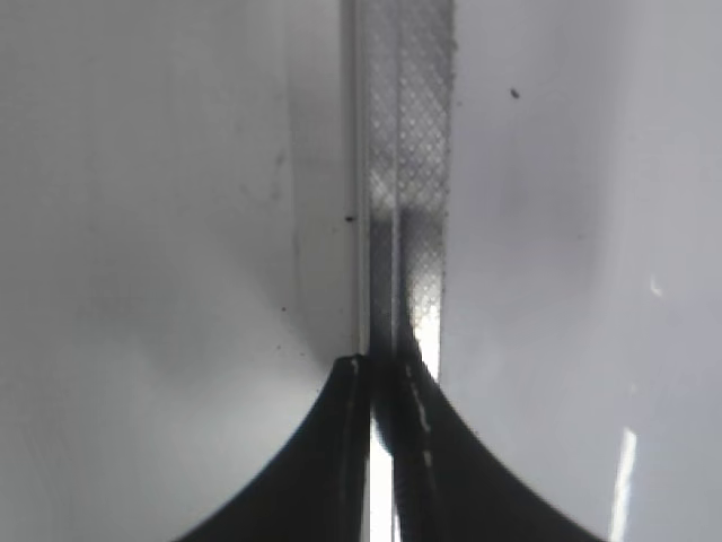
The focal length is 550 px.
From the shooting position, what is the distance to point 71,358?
0.108m

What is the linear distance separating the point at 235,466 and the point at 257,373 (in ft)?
0.081

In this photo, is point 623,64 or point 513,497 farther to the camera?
point 623,64

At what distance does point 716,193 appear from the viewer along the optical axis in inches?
4.55

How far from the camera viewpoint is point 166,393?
11.3 centimetres

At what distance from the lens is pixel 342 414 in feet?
0.302

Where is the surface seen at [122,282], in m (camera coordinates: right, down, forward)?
(-0.045, 0.006, 0.105)

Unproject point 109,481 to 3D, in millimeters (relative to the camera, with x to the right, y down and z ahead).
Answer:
(-53, 48, 118)

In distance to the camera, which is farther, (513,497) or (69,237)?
(69,237)

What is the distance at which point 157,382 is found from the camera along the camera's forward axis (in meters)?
0.112

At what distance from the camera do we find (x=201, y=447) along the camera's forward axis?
0.119 m

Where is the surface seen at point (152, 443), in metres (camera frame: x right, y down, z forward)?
(-0.043, 0.040, 0.117)

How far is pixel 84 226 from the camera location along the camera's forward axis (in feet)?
0.332

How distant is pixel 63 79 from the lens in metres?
0.094

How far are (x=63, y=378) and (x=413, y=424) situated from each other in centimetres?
6.9

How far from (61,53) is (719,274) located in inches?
5.34

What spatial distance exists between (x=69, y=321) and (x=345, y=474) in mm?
63

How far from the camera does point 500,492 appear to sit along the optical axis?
7.1 centimetres

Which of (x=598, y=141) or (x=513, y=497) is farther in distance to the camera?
(x=598, y=141)

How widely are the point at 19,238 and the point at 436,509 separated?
8.5cm
